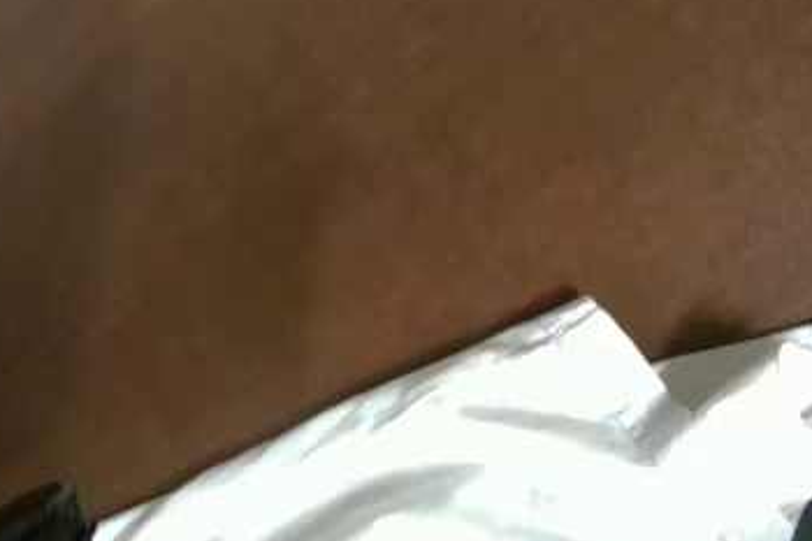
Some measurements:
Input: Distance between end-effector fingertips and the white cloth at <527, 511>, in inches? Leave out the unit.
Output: 7.5
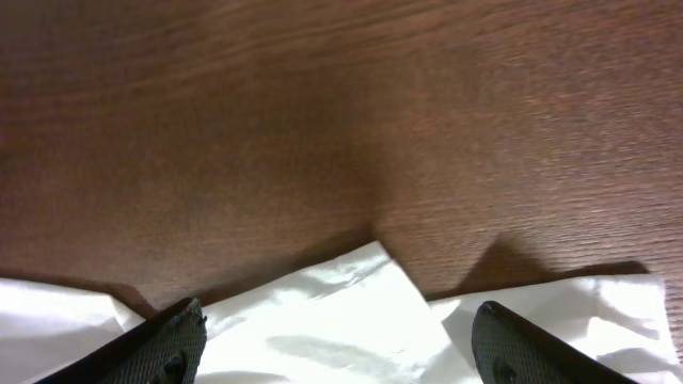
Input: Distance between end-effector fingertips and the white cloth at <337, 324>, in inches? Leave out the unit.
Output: 2.5
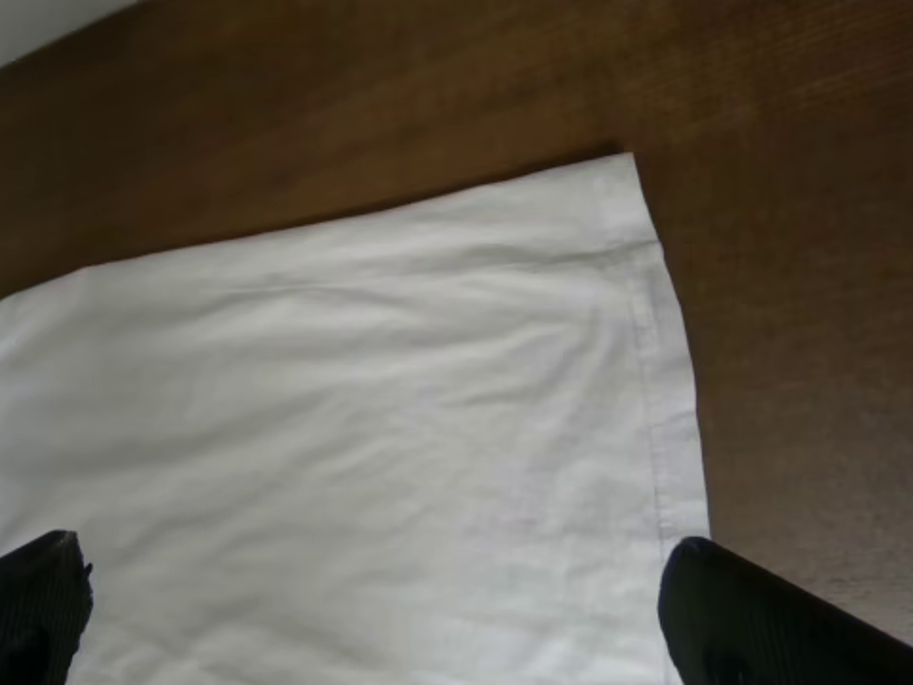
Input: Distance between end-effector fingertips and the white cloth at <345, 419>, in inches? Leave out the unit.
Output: 8.3
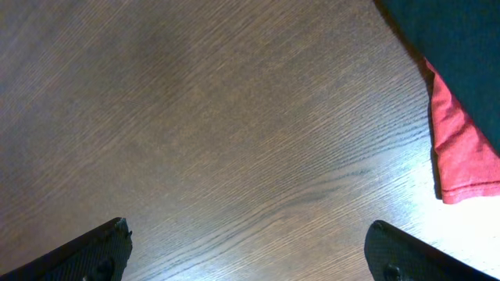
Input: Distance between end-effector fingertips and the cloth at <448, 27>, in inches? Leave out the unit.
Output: 9.1
